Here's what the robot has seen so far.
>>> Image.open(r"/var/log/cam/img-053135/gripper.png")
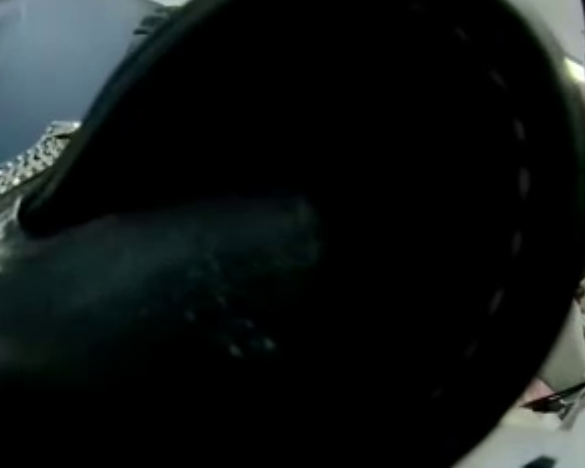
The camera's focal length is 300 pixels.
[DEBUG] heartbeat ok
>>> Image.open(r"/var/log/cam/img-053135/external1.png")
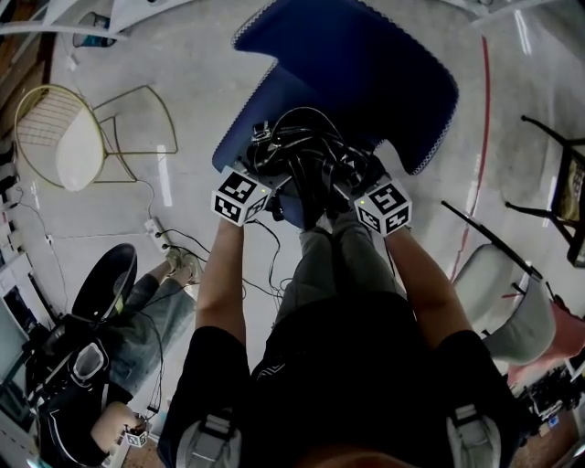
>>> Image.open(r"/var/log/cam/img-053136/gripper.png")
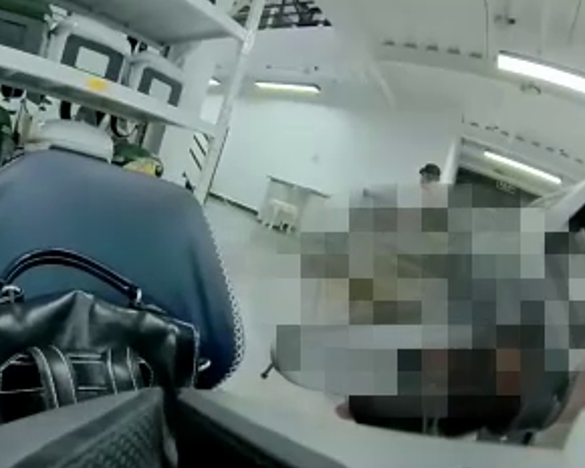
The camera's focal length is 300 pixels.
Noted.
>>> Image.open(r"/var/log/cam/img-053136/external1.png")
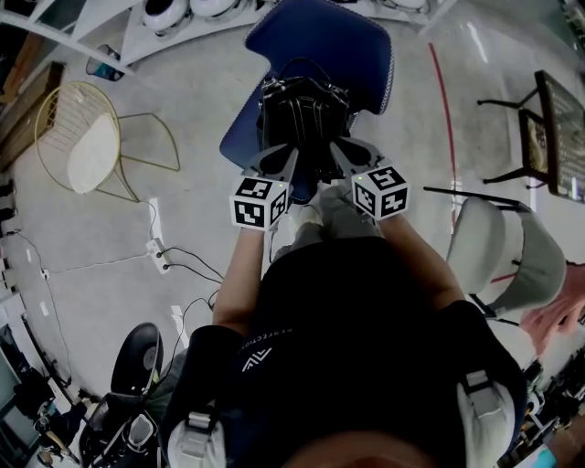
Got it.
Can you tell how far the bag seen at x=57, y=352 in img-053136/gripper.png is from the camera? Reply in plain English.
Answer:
The depth at the bag seen at x=57, y=352 in img-053136/gripper.png is 18.0cm.
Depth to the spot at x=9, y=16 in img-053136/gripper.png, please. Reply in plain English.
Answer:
The distance from the camera to the spot at x=9, y=16 in img-053136/gripper.png is 55.8cm.
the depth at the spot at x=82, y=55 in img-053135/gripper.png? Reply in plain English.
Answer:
The spot at x=82, y=55 in img-053135/gripper.png sits 17.4cm from the camera.
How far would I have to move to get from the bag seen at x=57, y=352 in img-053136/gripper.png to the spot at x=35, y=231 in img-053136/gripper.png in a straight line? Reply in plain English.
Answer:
From the bag seen at x=57, y=352 in img-053136/gripper.png to the spot at x=35, y=231 in img-053136/gripper.png it is 20.7cm.
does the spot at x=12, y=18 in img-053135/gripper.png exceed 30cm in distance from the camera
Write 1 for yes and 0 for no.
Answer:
0
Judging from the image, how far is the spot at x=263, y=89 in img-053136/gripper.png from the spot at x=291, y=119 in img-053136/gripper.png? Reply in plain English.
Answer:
The direct distance between the spot at x=263, y=89 in img-053136/gripper.png and the spot at x=291, y=119 in img-053136/gripper.png works out to 82.2cm.
